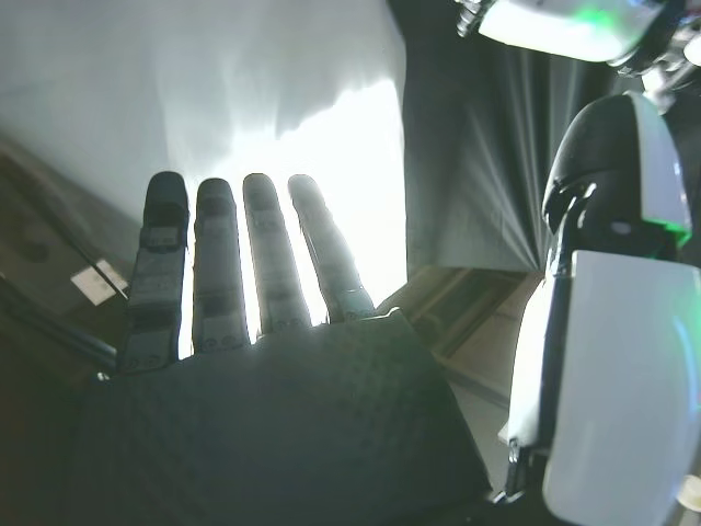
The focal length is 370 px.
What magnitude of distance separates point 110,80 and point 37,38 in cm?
5.9

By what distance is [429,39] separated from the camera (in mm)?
589

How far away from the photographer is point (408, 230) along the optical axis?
755 millimetres

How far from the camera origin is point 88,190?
37.1 cm

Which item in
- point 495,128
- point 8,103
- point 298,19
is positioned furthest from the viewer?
point 495,128

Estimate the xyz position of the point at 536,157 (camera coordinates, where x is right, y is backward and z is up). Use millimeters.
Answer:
(303, -629, 229)

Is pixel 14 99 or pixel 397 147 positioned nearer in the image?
pixel 14 99

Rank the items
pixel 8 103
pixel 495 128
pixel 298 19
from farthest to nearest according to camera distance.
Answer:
pixel 495 128
pixel 298 19
pixel 8 103

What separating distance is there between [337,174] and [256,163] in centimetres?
14.1

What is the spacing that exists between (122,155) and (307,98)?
24.3cm

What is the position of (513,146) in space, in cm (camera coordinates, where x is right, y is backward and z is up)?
(26.7, -64.0, 25.2)

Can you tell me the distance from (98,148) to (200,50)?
15.1 centimetres

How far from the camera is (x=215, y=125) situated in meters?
0.428

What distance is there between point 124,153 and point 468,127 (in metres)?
0.547

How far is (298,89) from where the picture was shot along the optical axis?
1.575 feet

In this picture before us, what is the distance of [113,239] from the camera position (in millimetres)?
404

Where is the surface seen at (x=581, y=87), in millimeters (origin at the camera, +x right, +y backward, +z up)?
(336, -547, 310)

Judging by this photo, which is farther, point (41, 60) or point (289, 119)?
point (289, 119)

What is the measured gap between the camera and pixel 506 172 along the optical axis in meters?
0.669

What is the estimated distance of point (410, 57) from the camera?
0.587m

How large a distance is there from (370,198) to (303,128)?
0.180 metres

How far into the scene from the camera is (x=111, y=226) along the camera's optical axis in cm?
39.7
